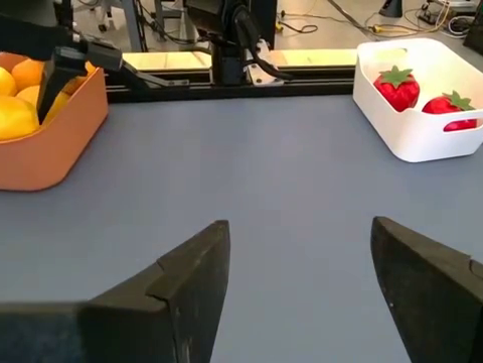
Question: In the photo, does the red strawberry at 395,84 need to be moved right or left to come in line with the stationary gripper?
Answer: left

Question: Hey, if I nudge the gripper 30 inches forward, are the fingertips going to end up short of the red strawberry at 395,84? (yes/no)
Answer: no

